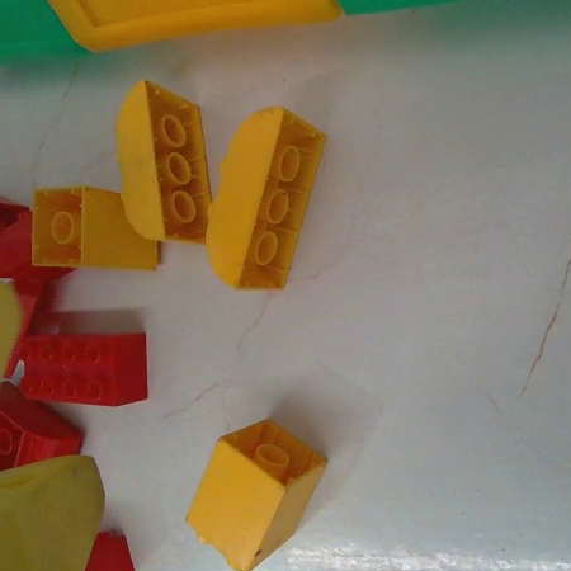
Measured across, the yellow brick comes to four centimetres.
